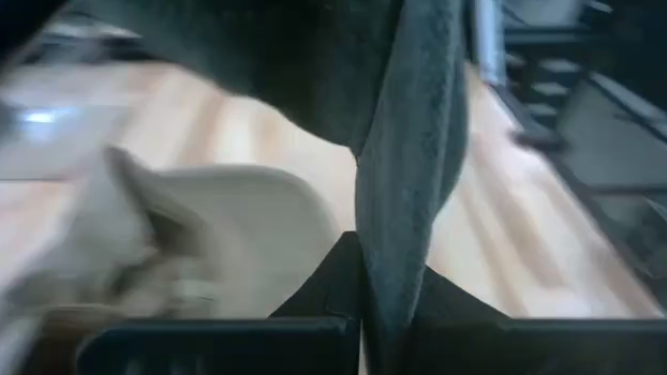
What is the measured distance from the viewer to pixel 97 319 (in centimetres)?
22.1

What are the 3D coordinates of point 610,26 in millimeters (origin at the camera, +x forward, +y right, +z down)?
(561, 454, -264)

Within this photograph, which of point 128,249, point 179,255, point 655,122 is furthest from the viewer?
point 655,122

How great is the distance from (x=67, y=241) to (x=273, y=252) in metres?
0.154

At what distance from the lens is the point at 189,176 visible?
0.899 ft

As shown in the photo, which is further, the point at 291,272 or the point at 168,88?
the point at 168,88

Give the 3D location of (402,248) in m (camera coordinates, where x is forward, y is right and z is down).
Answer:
(0.072, 0.014, 0.013)

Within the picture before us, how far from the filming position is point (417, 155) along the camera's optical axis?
2.69 inches

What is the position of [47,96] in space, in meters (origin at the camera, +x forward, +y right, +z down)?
(0.494, -0.408, -0.129)

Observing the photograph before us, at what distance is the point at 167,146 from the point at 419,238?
396mm

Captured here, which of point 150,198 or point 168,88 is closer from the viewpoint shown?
point 150,198

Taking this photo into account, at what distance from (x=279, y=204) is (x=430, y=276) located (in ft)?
0.765

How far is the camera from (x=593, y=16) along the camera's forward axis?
58.0 centimetres

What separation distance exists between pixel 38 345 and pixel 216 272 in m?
0.110

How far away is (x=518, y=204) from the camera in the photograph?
0.324m

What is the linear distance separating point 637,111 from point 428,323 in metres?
2.692

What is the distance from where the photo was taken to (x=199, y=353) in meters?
0.036

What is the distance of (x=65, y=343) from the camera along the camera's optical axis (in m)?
0.204

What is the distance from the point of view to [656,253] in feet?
0.803

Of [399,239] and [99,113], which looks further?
[99,113]

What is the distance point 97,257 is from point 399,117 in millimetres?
263

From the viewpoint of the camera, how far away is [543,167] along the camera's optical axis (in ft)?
1.190

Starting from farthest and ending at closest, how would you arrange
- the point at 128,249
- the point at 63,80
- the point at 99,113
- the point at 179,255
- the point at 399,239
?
the point at 63,80, the point at 99,113, the point at 179,255, the point at 128,249, the point at 399,239
